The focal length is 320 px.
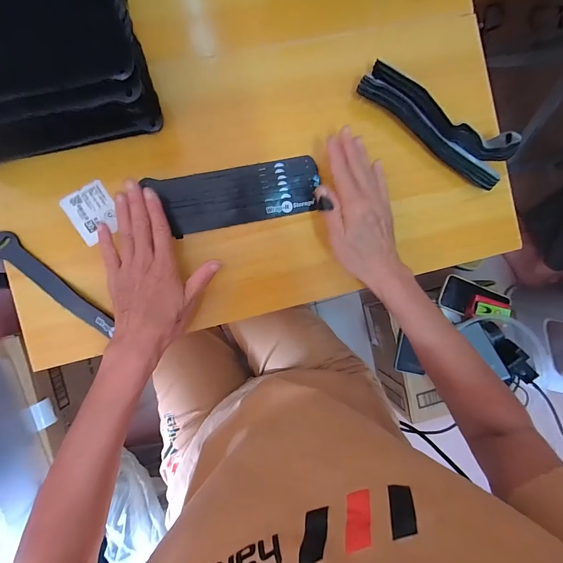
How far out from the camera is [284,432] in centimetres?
31.2

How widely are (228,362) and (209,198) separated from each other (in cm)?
24.3

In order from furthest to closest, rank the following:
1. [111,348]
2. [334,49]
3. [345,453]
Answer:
[334,49], [111,348], [345,453]

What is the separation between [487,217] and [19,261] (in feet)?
1.770

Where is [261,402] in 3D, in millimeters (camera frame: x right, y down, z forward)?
(-23, 141, 376)

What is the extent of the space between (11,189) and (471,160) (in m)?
0.519

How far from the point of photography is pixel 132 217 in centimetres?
32.3

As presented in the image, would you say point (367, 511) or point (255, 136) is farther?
point (255, 136)

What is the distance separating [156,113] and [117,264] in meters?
0.162

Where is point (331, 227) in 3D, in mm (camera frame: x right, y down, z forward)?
(51, -55, 328)

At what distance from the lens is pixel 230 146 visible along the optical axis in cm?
39.6

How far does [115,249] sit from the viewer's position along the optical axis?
0.328 metres

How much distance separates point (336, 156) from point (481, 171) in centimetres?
18.7

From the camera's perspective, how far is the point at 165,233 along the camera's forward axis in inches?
12.89

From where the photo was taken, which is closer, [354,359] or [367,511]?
[367,511]

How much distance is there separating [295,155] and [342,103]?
0.082 m

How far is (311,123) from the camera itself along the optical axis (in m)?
0.383

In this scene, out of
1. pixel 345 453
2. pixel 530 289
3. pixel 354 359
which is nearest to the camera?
pixel 345 453

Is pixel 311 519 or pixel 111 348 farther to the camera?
pixel 111 348

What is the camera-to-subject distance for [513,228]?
407 millimetres

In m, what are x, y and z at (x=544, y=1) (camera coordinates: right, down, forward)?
(0.753, -0.800, 0.928)

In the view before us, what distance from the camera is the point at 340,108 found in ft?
1.251

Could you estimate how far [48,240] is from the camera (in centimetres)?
36.2
